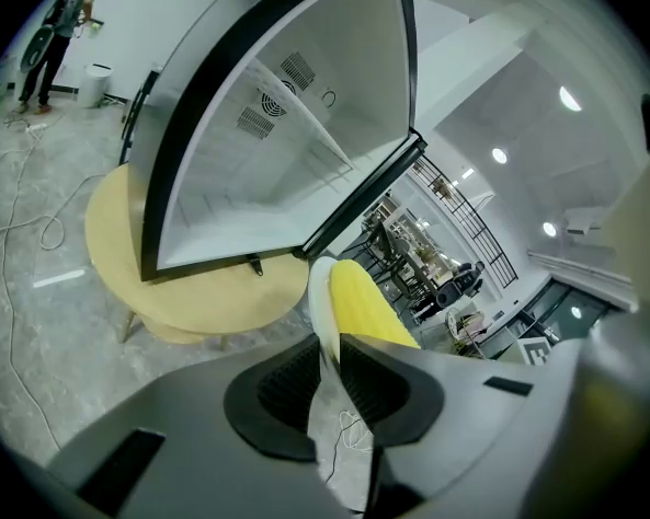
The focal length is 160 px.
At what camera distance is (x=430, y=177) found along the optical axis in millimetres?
5042

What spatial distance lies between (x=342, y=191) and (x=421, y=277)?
215.5 cm

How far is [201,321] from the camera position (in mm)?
212

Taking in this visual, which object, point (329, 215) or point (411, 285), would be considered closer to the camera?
point (329, 215)

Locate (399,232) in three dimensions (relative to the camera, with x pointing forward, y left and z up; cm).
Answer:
(531.3, -254.5, 91.4)

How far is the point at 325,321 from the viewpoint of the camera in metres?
0.123

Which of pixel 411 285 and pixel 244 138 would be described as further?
pixel 411 285

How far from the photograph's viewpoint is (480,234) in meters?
4.862

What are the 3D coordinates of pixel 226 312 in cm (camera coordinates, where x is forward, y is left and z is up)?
(25.3, 16.9, -9.2)

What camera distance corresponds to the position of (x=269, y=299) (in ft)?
1.114

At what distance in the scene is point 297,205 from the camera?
0.481 metres

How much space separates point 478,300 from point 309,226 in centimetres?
766.4

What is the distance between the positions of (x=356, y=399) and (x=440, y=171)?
7.006 meters

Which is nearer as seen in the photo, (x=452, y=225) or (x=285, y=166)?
(x=285, y=166)

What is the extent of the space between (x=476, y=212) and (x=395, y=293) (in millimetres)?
5372

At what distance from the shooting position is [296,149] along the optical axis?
16.74 inches

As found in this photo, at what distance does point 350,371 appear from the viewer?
9.4 cm

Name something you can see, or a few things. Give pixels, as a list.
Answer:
- person (56,31)
- corn (366,308)
